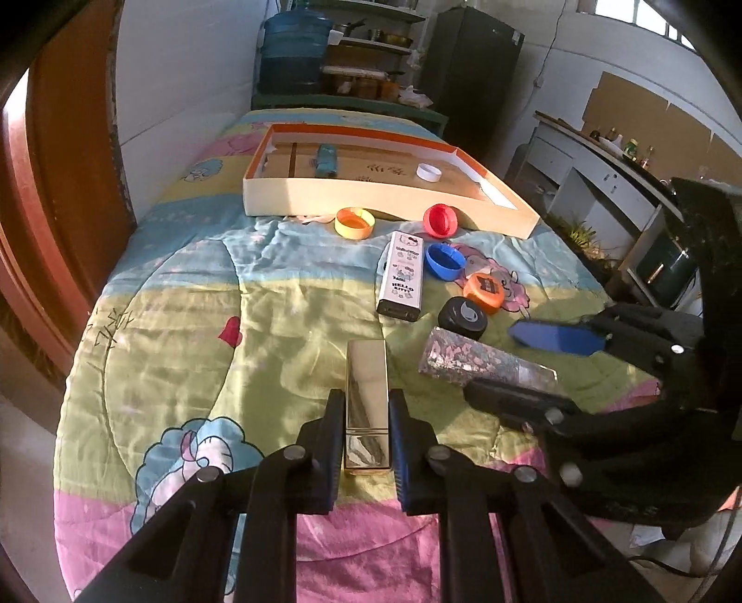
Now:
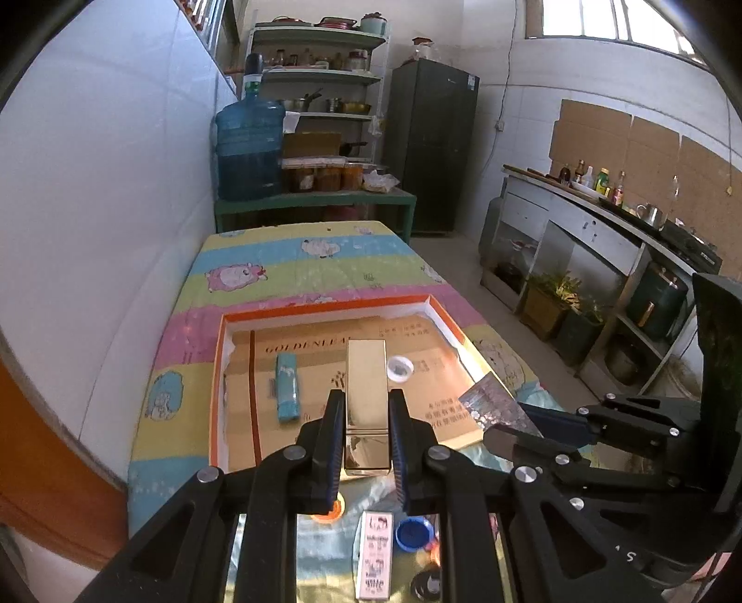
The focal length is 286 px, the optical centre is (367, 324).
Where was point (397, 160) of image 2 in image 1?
[433, 91]
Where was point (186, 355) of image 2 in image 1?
[228, 153]
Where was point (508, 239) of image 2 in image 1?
[531, 182]
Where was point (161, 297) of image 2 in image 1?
[209, 124]
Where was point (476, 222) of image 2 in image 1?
[502, 166]
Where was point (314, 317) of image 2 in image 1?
[353, 139]
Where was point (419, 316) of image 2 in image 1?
[446, 162]
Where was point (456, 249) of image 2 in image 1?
hidden
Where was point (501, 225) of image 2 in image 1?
[526, 166]
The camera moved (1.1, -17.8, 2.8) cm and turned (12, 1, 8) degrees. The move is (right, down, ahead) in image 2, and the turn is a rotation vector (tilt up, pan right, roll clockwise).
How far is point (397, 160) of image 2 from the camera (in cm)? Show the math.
In image 1: (433, 91)
Lens distortion: too large to triangulate
Depth ~ 186.9 cm
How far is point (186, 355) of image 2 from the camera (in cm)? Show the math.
In image 1: (228, 153)
Lens distortion: too large to triangulate
Depth ~ 31.2 cm
